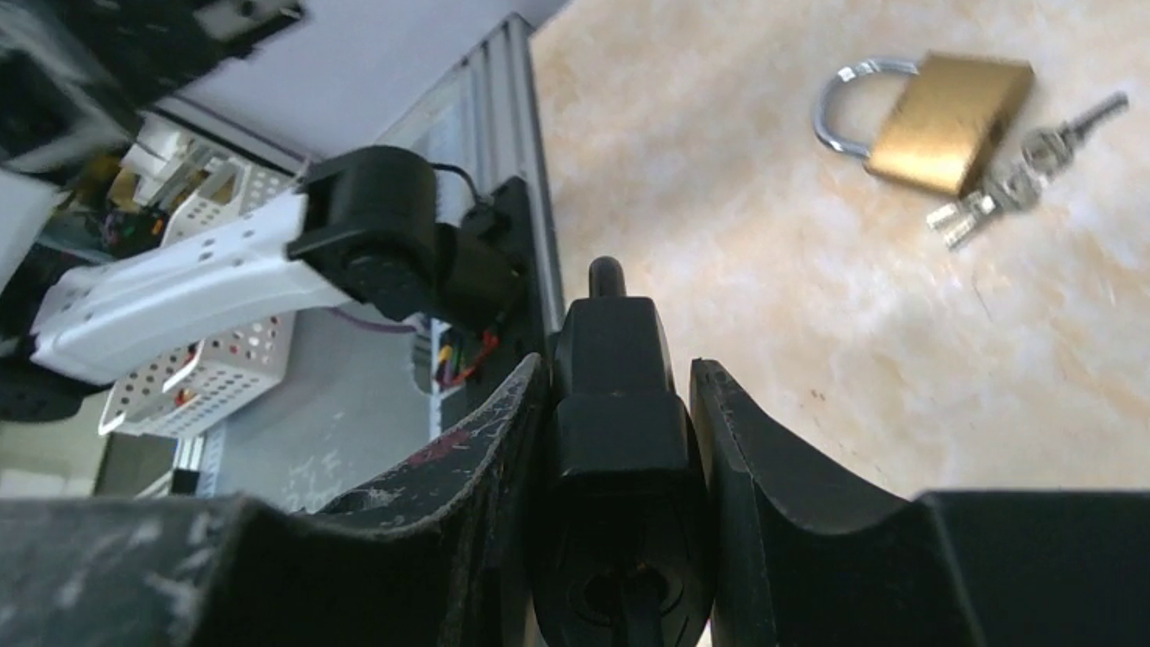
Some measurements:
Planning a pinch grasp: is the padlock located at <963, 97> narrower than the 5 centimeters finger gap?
No
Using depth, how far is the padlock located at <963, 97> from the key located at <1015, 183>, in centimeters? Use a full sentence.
Taking depth into account, the padlock located at <963, 97> and the key located at <1015, 183> are 4.5 centimeters apart.
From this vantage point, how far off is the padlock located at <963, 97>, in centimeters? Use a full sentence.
The camera is separated from the padlock located at <963, 97> by 30.1 centimeters.
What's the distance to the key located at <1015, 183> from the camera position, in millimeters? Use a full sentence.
The key located at <1015, 183> is at a depth of 289 millimeters.
